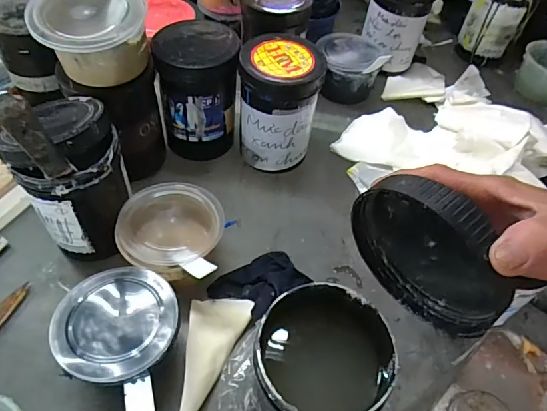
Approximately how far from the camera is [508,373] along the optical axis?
1.022 ft

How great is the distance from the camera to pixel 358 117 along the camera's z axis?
0.706 meters

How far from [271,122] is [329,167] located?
135 millimetres

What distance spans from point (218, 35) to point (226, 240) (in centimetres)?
25.6

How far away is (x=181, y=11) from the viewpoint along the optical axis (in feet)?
2.363

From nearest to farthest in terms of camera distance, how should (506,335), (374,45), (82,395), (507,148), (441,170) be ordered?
(441,170) → (506,335) → (82,395) → (507,148) → (374,45)

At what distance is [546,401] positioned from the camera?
0.985ft

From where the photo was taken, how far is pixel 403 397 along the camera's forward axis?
0.452m

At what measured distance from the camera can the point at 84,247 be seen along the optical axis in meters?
0.491

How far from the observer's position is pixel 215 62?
52.0 centimetres

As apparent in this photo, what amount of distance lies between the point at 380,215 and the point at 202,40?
1.117ft

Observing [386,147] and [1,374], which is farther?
[386,147]

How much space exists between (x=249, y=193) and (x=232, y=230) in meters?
0.067

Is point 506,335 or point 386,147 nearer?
point 506,335

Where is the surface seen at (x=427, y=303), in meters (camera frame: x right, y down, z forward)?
(0.111, 0.070, 0.314)

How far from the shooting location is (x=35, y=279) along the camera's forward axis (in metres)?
0.494

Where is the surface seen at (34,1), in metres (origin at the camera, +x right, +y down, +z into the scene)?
(-0.238, -0.203, 0.434)

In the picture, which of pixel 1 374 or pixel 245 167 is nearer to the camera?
pixel 1 374

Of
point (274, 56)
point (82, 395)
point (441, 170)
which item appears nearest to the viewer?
point (441, 170)

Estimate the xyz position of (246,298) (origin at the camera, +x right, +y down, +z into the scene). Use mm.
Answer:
(-30, 105, 494)

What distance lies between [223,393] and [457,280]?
0.242m

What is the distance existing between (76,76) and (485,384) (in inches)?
18.81

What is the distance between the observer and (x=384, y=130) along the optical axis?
68.3 cm
